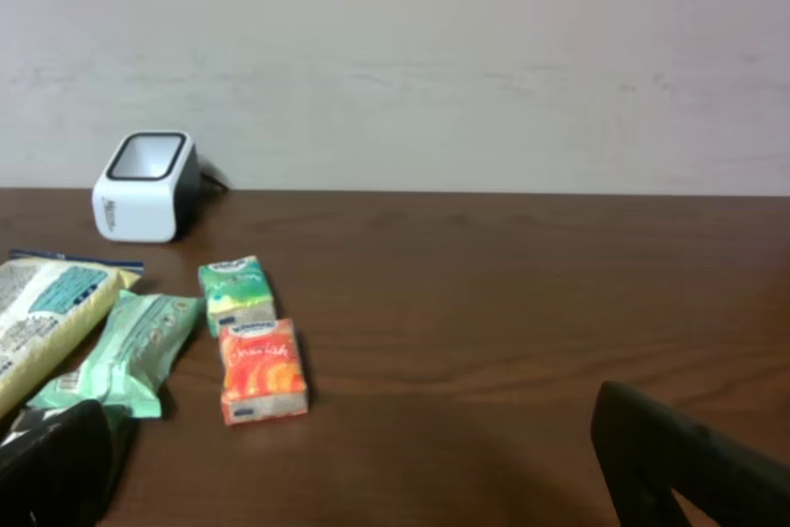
In this photo, which way should my eyes move to go from the pale green pouch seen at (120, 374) to the orange tissue pack, left or right?
A. right B. left
A.
Which edge of the image, right or left, should be trimmed inward to remove the orange tissue pack while keeping the pale green pouch?
A. right B. left
A.
Relative to the packet seen at (234, 284), does the gripper go toward or away from it when sliding slightly left in the camera's view?
A. away from B. toward
B.
